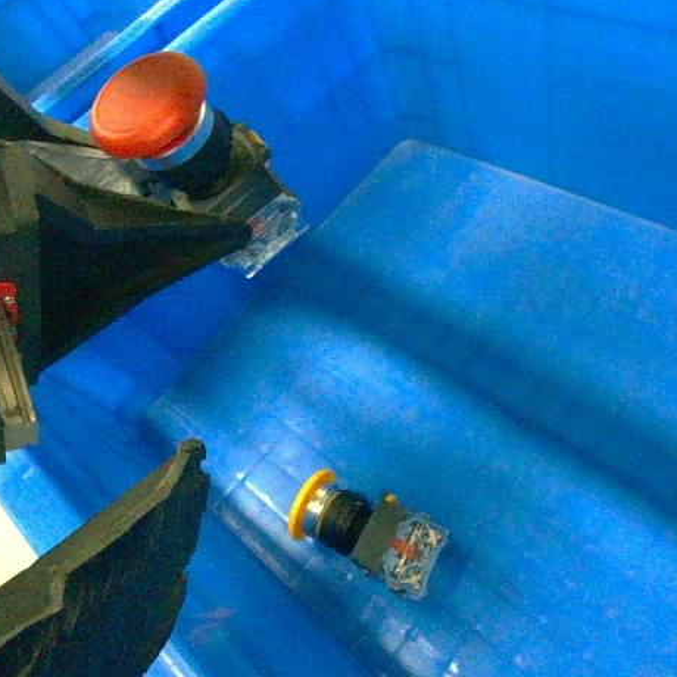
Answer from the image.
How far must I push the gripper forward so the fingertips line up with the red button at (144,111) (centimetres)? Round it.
Approximately 10 cm.
